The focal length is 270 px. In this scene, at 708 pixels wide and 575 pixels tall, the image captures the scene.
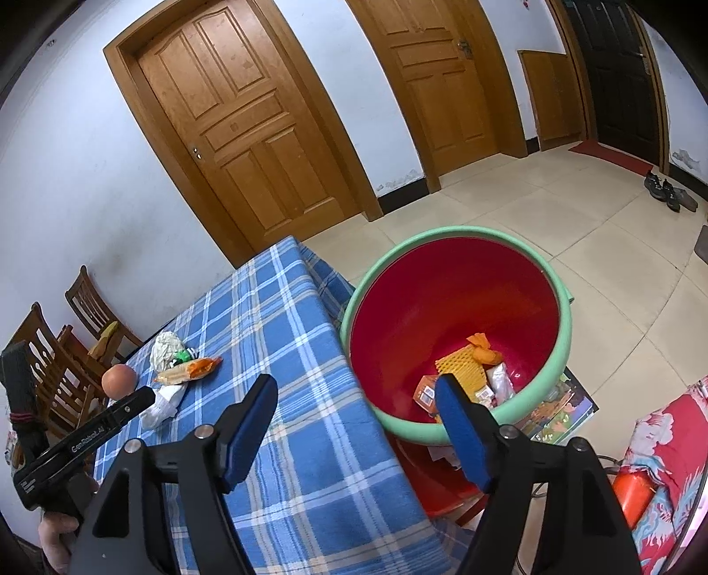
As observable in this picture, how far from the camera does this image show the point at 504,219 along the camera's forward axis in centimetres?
116.3

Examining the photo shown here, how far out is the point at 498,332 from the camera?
394 millimetres

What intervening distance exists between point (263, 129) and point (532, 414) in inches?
71.02

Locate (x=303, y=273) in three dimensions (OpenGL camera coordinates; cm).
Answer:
(-6.7, 4.5, -35.2)

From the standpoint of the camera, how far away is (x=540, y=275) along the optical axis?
22.9 cm

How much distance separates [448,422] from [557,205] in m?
1.533

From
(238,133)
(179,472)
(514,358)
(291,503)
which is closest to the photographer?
(179,472)

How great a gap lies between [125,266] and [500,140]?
2914 mm

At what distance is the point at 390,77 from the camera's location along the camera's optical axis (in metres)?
1.122

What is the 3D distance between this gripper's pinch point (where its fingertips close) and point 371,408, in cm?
7.5

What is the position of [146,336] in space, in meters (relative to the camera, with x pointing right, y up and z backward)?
(-1.600, -0.221, -1.635)

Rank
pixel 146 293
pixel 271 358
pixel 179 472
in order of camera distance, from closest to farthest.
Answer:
1. pixel 179 472
2. pixel 271 358
3. pixel 146 293

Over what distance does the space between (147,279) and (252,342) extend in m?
1.696

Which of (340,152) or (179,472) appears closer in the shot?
(179,472)

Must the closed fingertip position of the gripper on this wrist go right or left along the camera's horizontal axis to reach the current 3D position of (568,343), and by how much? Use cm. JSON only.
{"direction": "right", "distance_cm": 16.7}

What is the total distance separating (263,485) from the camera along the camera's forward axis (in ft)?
0.555

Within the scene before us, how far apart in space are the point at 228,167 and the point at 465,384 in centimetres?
172.7

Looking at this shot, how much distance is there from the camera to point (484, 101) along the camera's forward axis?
147.1 centimetres

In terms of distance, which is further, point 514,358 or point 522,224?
point 522,224

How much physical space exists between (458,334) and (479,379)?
84 mm

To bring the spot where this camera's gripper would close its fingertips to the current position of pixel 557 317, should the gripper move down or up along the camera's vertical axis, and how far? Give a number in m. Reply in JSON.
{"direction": "up", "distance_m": 0.028}

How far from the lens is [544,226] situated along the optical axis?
1.012m

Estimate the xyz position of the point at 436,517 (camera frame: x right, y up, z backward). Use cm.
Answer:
(7.2, -18.7, -18.0)

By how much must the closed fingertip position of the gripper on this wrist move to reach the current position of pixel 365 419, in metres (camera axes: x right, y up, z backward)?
(0.007, -0.043, -0.052)

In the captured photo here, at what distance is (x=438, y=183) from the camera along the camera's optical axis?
159.3 cm

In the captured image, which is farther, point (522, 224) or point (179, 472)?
point (522, 224)

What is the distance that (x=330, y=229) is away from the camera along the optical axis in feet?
5.926
